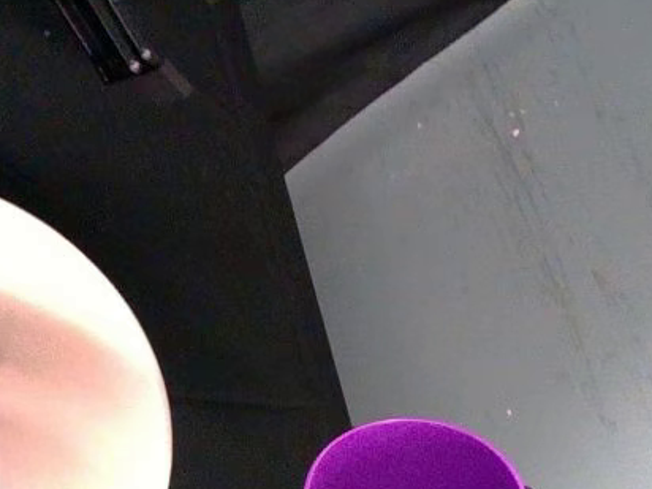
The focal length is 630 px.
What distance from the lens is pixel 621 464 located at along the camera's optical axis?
611 mm

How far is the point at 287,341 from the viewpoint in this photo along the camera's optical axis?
455mm

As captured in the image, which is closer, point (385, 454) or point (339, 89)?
point (385, 454)

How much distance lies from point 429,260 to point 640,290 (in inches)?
10.04

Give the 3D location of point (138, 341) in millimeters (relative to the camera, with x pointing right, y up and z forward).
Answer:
(-67, -35, 226)

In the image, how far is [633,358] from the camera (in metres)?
0.63

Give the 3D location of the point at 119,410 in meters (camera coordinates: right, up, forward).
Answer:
(-0.072, -0.059, 0.220)

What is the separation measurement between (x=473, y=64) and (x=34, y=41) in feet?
1.98

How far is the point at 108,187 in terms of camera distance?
0.38 meters

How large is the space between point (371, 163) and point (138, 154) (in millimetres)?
510

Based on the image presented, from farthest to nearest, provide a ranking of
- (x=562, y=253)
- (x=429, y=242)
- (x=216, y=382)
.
(x=429, y=242), (x=562, y=253), (x=216, y=382)

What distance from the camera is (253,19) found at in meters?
0.84

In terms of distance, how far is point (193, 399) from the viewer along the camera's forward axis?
359 mm

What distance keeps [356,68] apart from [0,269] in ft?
2.16

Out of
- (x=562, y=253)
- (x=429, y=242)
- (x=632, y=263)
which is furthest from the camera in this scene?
(x=429, y=242)

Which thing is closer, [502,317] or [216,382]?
[216,382]

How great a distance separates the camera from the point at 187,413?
1.148ft

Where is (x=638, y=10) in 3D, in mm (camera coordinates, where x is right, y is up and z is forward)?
(374, 280, 736)

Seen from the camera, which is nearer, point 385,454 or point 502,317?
point 385,454

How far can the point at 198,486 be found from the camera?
13.15 inches

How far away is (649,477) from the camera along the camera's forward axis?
0.59 m

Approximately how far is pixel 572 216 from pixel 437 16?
29.7cm

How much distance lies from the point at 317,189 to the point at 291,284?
0.45m
